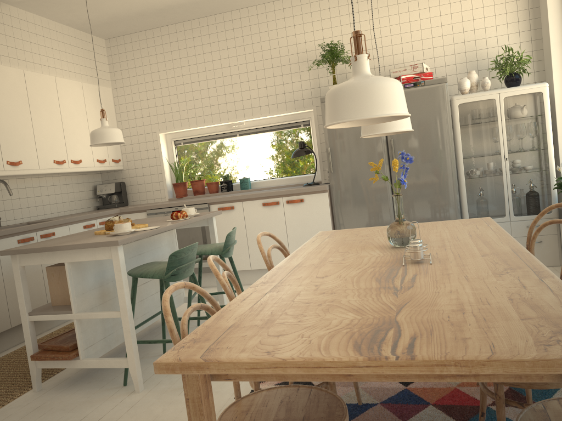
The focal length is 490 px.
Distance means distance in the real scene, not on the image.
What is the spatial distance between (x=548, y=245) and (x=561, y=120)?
111 cm

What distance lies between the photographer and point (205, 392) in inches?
43.3

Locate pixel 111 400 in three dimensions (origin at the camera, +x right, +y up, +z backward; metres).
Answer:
(-0.92, -1.05, -2.64)

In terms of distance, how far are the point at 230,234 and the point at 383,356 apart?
251cm

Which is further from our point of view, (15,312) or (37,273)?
(37,273)

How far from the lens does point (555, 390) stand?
2144 mm

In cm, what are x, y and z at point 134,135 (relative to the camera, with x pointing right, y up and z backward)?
(-173, 85, -573)

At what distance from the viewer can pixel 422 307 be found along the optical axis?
1163 mm

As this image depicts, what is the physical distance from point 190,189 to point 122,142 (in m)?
2.43

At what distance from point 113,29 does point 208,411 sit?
5.20 meters

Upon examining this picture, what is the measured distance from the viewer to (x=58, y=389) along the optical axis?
114 inches

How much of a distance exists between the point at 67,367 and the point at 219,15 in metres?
3.94

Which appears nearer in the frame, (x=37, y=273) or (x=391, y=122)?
(x=391, y=122)

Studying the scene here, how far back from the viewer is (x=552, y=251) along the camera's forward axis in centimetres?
423

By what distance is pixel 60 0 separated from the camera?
4413mm

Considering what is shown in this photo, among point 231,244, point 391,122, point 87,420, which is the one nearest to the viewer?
point 391,122

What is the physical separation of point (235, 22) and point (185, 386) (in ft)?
15.8

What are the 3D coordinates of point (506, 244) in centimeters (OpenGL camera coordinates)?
(82, -14, -177)

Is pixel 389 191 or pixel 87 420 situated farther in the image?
pixel 389 191

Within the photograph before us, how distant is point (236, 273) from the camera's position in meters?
3.69

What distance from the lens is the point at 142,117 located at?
18.6 ft

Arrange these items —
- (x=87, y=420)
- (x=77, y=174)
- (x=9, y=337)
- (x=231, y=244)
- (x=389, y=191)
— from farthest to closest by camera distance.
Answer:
(x=77, y=174), (x=389, y=191), (x=9, y=337), (x=231, y=244), (x=87, y=420)

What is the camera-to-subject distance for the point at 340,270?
1672 millimetres
